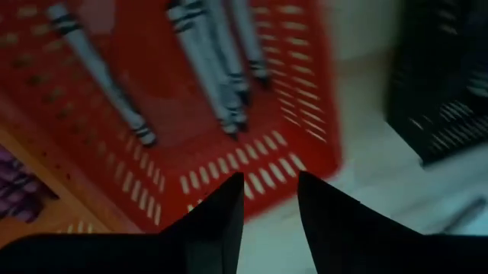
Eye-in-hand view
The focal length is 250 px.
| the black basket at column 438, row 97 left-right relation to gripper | right |
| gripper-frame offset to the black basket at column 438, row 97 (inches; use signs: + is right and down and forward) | (+4.2, -1.0, +2.2) |
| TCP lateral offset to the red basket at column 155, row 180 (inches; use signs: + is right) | -2.6 |
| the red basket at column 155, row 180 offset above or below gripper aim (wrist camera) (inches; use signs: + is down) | +0.8 |
